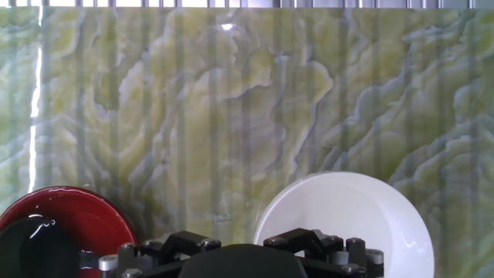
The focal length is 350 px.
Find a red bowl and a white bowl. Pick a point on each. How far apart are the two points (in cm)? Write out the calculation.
Red bowl: pixel (91, 220), depth ≈ 40.7 cm
White bowl: pixel (342, 203), depth ≈ 40.9 cm
Gap in the image plane ≈ 29.3 cm
Depth gap = 40.9 - 40.7 = 0.2 cm
Total distance = sqrt(gap in the image plane^2 + depth gap^2) = sqrt(29.3^2 + 0.2^2) = 29.3 cm
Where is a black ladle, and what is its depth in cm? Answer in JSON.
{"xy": [42, 254], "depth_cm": 39.2}
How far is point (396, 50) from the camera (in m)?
0.431
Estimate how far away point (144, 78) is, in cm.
42.5
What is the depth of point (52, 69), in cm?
42.2
